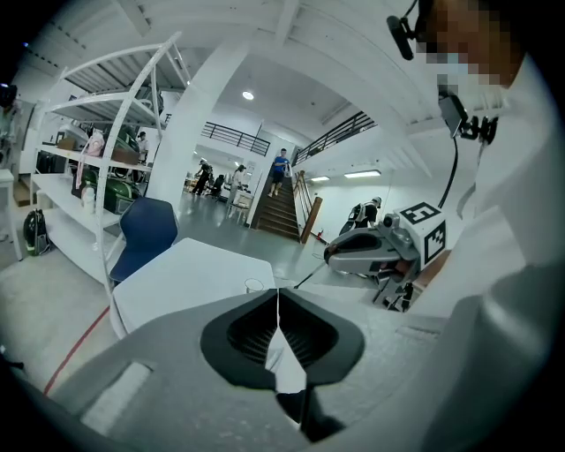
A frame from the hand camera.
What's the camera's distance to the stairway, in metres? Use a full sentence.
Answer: The camera sees the stairway at a depth of 3.82 metres.
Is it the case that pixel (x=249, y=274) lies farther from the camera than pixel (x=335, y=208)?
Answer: no
